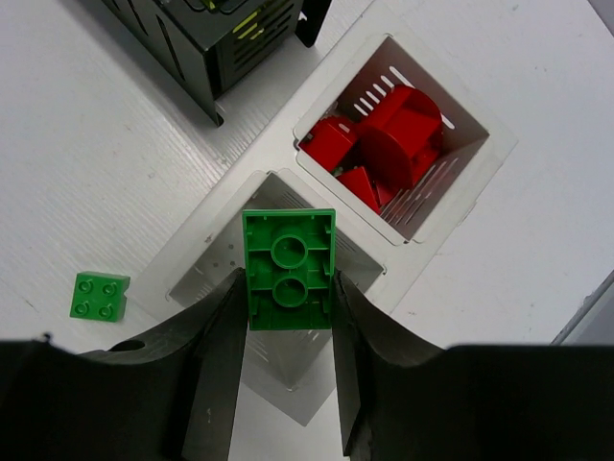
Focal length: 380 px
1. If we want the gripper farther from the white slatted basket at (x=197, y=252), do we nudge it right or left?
right
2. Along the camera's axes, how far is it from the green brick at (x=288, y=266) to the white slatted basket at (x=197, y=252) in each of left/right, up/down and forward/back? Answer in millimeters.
left by 43 millimeters; up by 4 millimeters; forward by 33 millimeters
